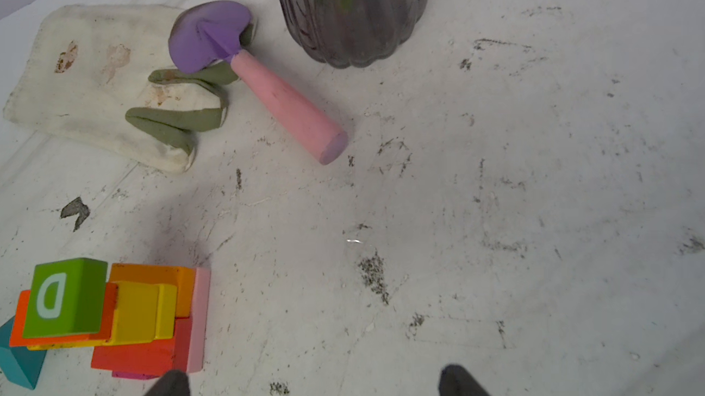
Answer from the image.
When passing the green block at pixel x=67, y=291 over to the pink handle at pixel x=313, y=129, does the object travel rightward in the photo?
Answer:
yes
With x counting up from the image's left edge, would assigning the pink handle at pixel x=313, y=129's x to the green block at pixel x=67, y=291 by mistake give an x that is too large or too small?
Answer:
too large
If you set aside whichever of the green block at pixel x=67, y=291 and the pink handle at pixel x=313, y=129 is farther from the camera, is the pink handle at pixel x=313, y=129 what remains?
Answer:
no
